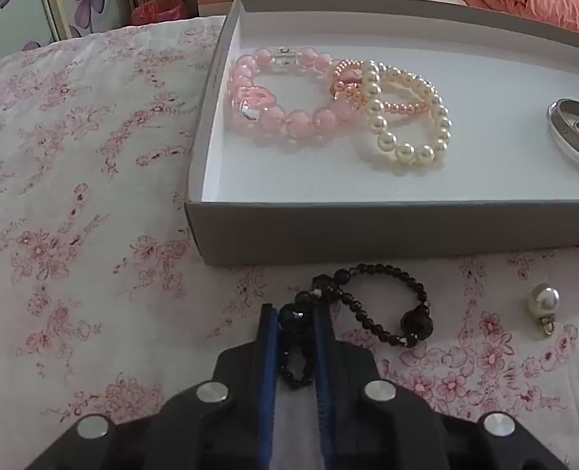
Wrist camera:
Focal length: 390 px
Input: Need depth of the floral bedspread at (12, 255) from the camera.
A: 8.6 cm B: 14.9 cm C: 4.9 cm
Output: B
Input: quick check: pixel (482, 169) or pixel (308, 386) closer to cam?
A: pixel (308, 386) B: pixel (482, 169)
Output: A
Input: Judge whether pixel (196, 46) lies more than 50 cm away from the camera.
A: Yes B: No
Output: B
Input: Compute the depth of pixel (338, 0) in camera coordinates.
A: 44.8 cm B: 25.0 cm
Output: B
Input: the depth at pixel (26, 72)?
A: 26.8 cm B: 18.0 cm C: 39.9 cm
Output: A
